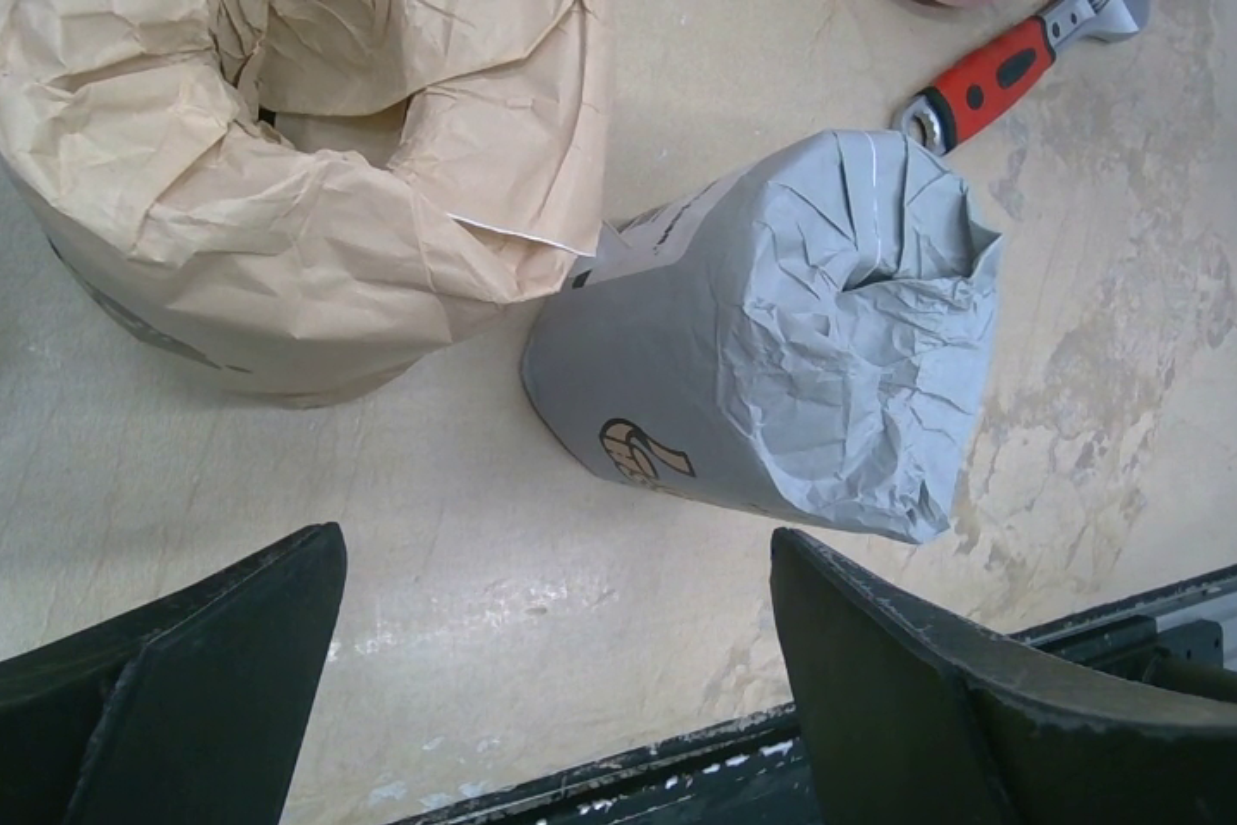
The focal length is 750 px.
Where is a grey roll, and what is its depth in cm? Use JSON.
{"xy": [783, 371], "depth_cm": 17.4}
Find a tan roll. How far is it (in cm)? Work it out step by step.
Pixel: (283, 188)
Edges: (30, 203), (600, 203)
Span in pixels = 600 - 30 = 570 px
True span: about 9.0 cm
Distance from the camera = focal length * true span / span in pixels = 750 * 9.0 / 570 = 11.8 cm
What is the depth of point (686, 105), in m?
0.30
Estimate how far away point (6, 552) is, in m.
0.20
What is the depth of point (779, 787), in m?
0.33
